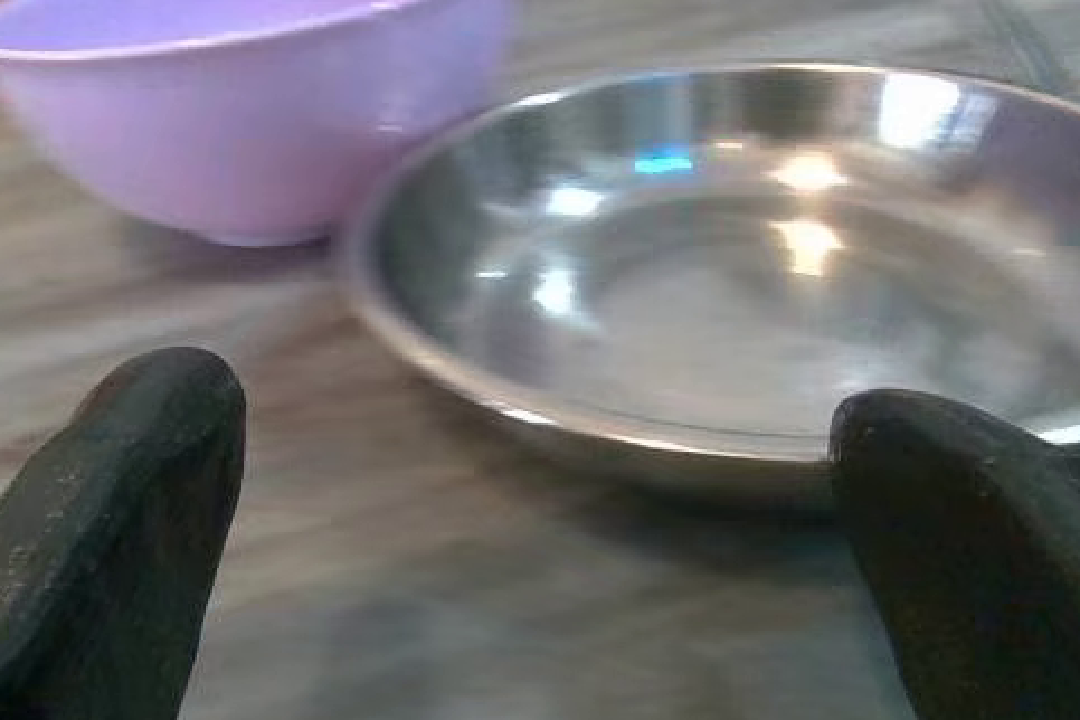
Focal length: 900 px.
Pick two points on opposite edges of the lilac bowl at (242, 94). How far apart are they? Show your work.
Real size ~ 11.3 cm
Edges: (23, 127), (503, 55)
Size in pixels = sqrt((503 - 23)**2 + (127 - 55)**2) = 485 px
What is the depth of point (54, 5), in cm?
24.9
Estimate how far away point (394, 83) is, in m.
0.194
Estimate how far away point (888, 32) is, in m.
0.338
